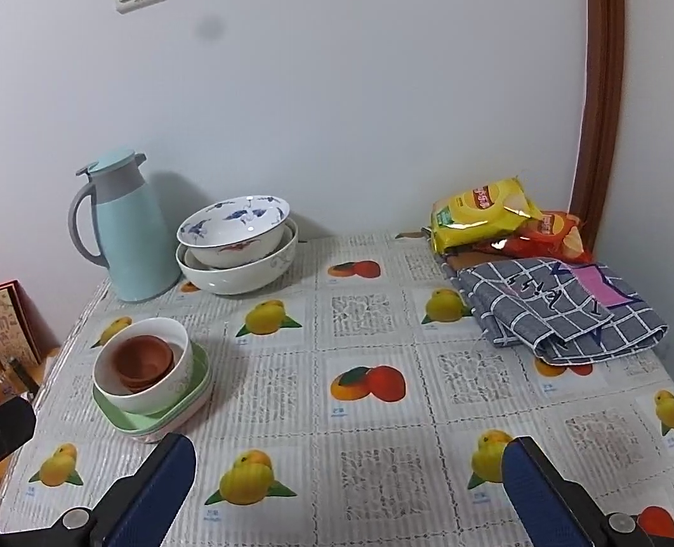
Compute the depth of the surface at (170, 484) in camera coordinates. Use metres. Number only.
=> 0.090
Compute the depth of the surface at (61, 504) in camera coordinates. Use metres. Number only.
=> 0.289
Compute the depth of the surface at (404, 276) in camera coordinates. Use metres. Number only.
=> 0.597
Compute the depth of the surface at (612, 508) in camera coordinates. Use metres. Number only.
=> 0.251
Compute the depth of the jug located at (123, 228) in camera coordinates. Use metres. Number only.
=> 0.538
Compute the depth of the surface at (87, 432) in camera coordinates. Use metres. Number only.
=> 0.376
